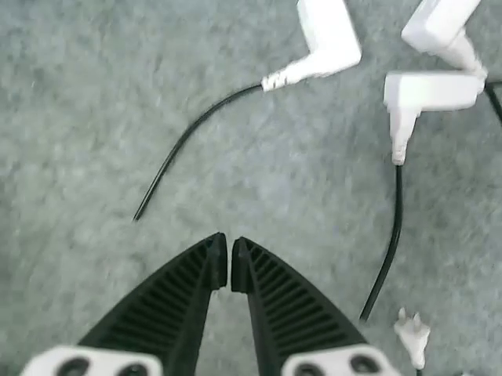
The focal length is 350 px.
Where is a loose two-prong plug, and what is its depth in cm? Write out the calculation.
Pixel: (410, 334)
Edges: (403, 346), (429, 333)
Span in the image = sqrt((429 - 403)^2 + (346 - 333)^2) = 29 px
Real span ≈ 2.3 cm
Depth = focal length * real span / span in the image = 350 * 2.3 / 29 = 27.8 cm
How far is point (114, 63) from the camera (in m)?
0.221
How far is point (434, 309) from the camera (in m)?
0.285
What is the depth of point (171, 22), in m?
0.219
